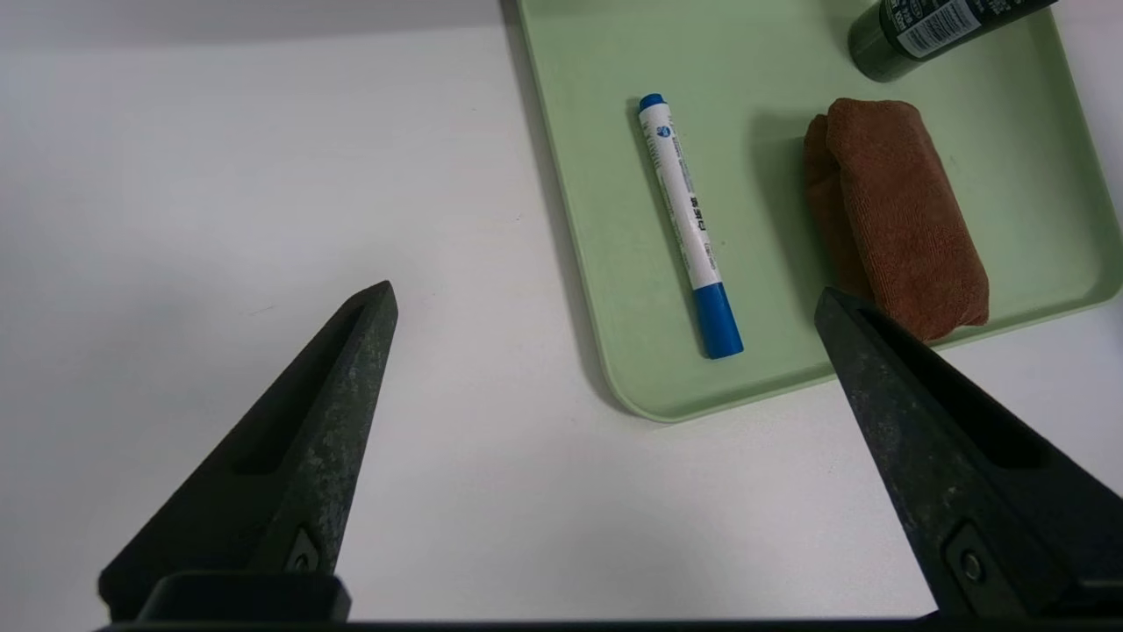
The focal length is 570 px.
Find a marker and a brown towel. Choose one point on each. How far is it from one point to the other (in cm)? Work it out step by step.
Marker: at (715, 314), depth ≈ 29.0 cm
Brown towel: at (887, 213), depth ≈ 28.0 cm
Gap across the image ≈ 9.7 cm
Depth gap = 29.0 - 28.0 = 1.0 cm
Distance = √(gap across the image² + depth gap²) = √(9.7² + 1.0²) = 9.8 cm
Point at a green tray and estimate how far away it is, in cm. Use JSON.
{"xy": [742, 60], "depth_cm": 33.5}
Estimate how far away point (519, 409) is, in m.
0.274
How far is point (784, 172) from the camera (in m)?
0.330
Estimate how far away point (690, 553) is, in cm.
28.4
